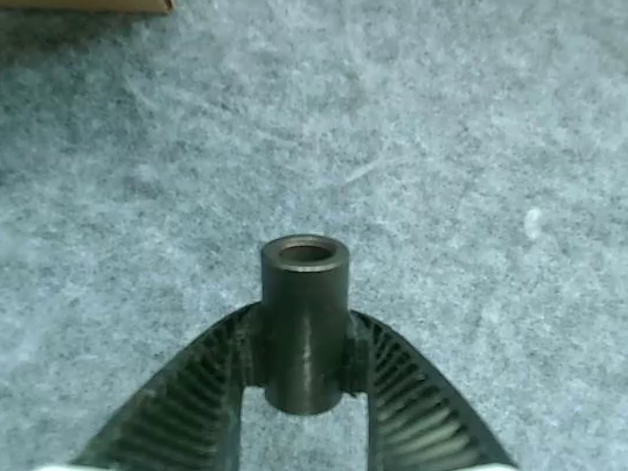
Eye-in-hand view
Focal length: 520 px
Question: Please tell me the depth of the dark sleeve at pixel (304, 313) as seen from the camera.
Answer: Approx. 10.7 centimetres

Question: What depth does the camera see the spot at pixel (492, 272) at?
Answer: Approx. 15.7 centimetres

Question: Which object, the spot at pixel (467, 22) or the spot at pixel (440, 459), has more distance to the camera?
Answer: The spot at pixel (467, 22)

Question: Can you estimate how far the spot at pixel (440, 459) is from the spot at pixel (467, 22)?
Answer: Approx. 12.9 centimetres

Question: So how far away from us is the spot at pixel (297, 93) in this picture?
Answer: Approx. 15.5 centimetres

